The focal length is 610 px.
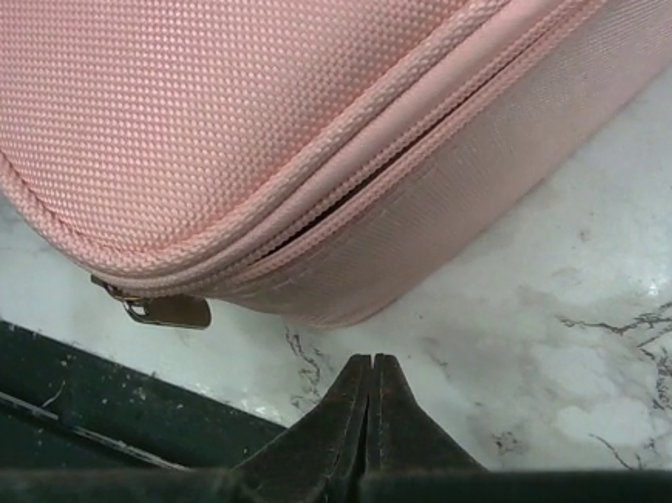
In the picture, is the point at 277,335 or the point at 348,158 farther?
the point at 277,335

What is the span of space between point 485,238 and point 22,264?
179 millimetres

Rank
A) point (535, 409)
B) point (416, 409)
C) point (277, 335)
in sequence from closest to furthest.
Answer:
point (416, 409) < point (535, 409) < point (277, 335)

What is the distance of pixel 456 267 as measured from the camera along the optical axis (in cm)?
19.4

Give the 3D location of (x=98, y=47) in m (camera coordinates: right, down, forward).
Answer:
(-0.044, -0.038, 0.121)

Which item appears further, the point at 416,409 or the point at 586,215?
the point at 586,215

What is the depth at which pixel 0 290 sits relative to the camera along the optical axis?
25.0 centimetres

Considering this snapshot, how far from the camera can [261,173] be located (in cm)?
11.1

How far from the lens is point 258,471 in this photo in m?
0.080

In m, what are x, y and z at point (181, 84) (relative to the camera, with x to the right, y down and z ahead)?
(-0.027, -0.030, 0.114)

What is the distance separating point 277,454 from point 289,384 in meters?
0.120

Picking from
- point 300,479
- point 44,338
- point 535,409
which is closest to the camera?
point 300,479

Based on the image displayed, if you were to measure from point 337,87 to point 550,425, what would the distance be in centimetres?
12.4

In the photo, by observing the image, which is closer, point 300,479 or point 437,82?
point 300,479

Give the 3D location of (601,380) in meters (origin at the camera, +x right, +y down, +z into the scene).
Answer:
(0.080, 0.039, 0.174)

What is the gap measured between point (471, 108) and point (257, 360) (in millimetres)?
128

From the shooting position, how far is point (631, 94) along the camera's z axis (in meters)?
0.178

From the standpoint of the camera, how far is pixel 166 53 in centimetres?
11.6

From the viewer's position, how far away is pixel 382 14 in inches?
4.21

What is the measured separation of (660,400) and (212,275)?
0.135 meters

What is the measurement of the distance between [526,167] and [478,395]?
7.2cm

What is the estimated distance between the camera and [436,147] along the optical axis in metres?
0.116

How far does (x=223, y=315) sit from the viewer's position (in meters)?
0.218
